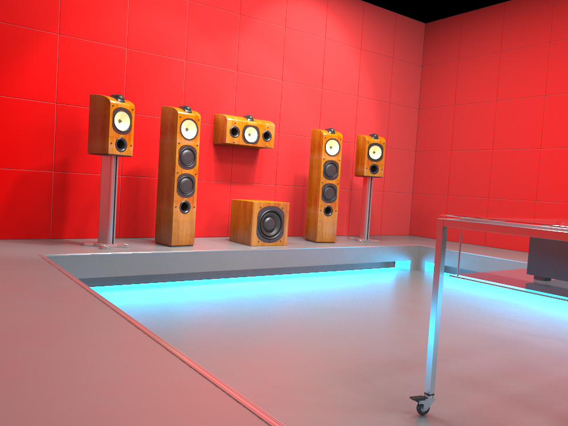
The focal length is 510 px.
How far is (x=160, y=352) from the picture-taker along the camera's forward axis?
1481 mm

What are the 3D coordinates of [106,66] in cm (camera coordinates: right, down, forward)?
(-136, -113, 393)

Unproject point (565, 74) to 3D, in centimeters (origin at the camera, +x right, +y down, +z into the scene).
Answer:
(258, -127, 471)

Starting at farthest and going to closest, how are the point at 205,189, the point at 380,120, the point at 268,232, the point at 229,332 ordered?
the point at 380,120
the point at 205,189
the point at 268,232
the point at 229,332

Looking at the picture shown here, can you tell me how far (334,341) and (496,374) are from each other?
74 centimetres

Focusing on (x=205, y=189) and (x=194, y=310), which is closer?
(x=194, y=310)

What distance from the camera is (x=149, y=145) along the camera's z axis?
13.7 feet

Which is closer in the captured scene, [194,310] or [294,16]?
[194,310]

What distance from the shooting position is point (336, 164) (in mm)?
4659

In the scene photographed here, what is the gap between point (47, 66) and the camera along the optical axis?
3683 millimetres

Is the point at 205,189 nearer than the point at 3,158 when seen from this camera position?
No

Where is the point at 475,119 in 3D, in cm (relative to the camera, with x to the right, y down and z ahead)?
(204, -99, 545)

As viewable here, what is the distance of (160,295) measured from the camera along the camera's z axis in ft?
10.8

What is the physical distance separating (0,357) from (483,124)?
5096mm

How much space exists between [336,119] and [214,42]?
1536 mm

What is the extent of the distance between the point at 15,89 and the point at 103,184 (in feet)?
3.01

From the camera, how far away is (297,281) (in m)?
4.07

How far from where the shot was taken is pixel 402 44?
5817mm

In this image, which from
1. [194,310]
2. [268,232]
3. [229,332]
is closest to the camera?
[229,332]

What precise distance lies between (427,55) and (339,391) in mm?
4991

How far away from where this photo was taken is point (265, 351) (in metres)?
2.31

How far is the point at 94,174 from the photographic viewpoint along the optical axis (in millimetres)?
3942

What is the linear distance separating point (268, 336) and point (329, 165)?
2.38 meters
